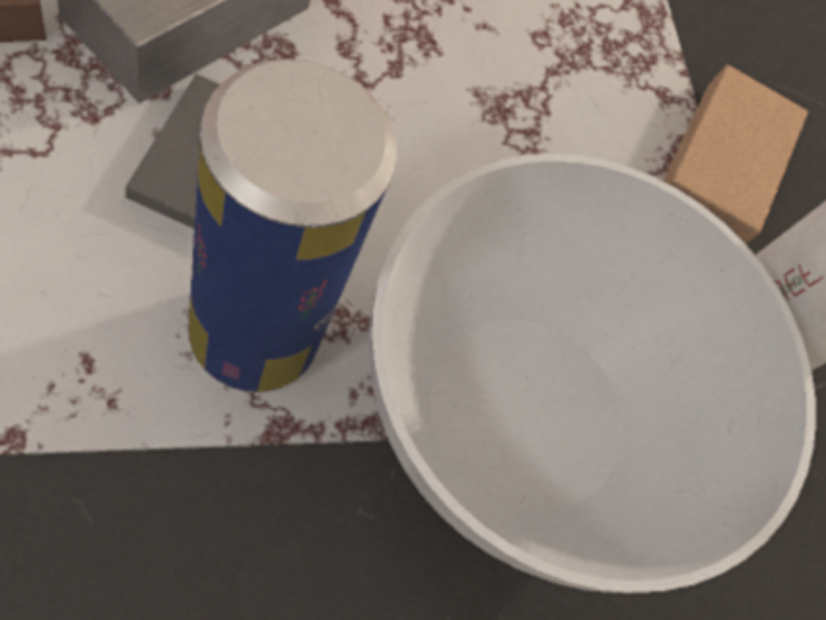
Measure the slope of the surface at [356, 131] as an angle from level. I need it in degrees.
0

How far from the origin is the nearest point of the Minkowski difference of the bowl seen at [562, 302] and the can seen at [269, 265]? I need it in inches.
0.4

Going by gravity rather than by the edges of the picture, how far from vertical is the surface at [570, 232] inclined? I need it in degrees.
29

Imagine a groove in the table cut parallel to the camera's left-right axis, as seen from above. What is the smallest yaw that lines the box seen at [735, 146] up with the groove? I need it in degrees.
63

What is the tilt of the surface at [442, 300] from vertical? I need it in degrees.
39

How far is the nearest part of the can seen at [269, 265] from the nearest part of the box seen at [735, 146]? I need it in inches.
7.2

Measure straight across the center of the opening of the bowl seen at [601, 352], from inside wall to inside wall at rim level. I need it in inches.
6.1

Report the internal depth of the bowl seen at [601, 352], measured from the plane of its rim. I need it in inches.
2.5

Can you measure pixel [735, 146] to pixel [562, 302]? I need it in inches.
5.3

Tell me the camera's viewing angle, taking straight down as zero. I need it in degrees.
30

